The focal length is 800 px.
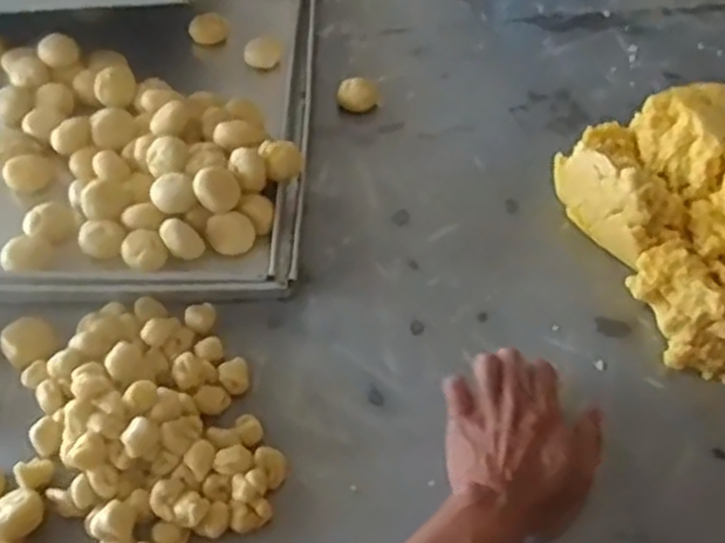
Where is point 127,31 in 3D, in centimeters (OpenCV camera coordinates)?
(-29.1, -29.7, 101.2)

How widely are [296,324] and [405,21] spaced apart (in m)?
0.430

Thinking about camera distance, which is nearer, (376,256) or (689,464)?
(689,464)

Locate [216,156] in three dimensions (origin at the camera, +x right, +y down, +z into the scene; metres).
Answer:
(-0.128, -0.100, 0.708)

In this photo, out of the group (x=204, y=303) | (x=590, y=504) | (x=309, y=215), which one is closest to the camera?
(x=590, y=504)

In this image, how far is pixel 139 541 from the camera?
532mm

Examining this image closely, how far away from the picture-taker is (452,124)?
790mm

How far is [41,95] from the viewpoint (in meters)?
0.784

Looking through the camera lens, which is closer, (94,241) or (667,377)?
(667,377)

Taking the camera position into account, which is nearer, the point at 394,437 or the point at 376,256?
the point at 394,437

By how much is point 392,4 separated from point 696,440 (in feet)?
2.001

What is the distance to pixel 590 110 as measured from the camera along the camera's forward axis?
79.7cm

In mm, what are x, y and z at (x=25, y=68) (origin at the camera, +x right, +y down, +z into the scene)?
(-332, -199, 803)

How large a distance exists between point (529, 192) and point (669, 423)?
0.822 ft

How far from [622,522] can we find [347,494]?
0.188 m

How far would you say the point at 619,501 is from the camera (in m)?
0.536

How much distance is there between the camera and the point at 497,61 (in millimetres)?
832

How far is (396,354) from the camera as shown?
62.9 centimetres

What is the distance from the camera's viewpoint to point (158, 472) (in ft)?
1.829

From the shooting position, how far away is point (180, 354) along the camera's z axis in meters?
0.617

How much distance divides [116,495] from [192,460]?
0.058m

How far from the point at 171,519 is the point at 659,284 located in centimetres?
40.2

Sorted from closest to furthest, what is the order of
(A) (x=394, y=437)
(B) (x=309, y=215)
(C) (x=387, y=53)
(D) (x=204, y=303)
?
(A) (x=394, y=437) < (D) (x=204, y=303) < (B) (x=309, y=215) < (C) (x=387, y=53)
